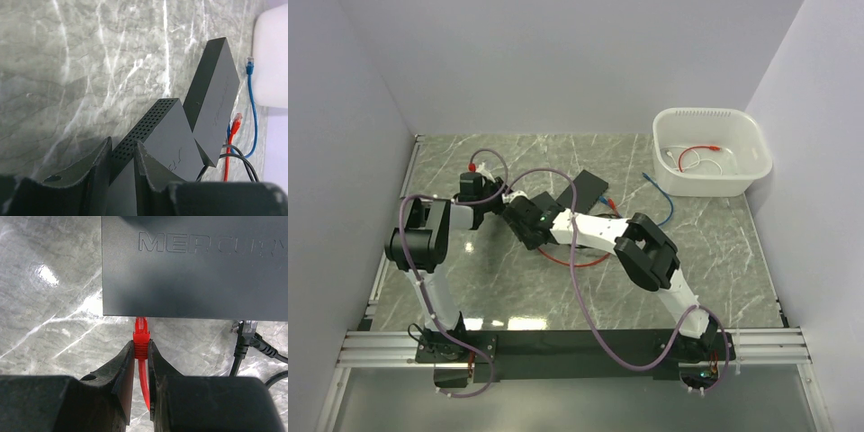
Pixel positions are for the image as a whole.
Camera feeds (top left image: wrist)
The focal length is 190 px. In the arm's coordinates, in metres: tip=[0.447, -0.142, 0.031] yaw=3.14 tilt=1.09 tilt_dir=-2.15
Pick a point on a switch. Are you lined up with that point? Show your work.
Switch: at (168, 134)
Spot straight below the gripper: (106, 140)
Gap right in the image ≈ 0.052 m
Gap up in the image ≈ 0.004 m
Image right, in the arm's axes = (cos(yaw), sin(yaw)) = (cos(3.14), sin(3.14)) = (-1.000, 0.002)
Image up, in the arm's axes = (-sin(yaw), cos(yaw)) = (-0.002, -1.000)
Move = gap right × image right + gap up × image up = 0.052 × (-1.000, 0.002) + 0.004 × (-0.002, -1.000) = (-0.052, -0.004) m
Goal = tip + move = (0.447, -0.142) + (-0.052, -0.004) = (0.395, -0.146) m
Distance to move = √((-0.052)² + (-0.004)²) = 0.052 m
Lined up (within 0.02 m)? 0.052 ≥ 0.02, so no
